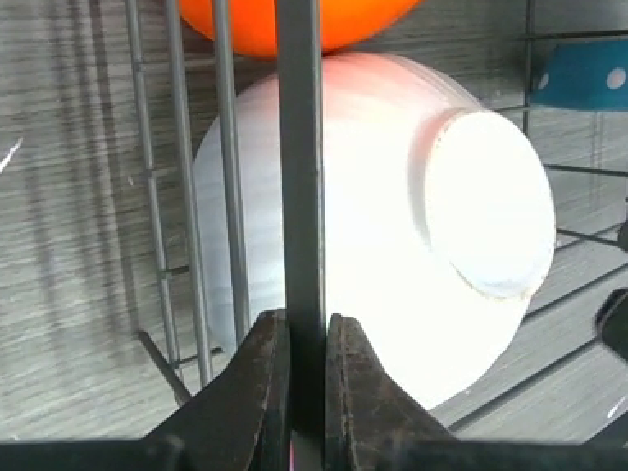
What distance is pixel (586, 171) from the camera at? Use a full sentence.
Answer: In camera coordinates, pixel (586, 171) has a depth of 39 cm.
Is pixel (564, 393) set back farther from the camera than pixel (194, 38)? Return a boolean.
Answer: true
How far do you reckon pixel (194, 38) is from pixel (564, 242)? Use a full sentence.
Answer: Between pixel (194, 38) and pixel (564, 242), the distance is 26 cm.
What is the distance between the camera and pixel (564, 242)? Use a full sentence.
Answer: Along the camera's viewing axis, pixel (564, 242) is 41 cm out.
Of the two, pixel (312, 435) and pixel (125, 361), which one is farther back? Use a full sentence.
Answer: In this photo, of pixel (312, 435) and pixel (125, 361), the more distant one is pixel (125, 361).
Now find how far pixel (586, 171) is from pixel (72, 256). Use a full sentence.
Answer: Pixel (586, 171) lies at a distance from pixel (72, 256) of about 29 cm.
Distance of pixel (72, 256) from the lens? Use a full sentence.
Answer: The camera is separated from pixel (72, 256) by 22 cm.
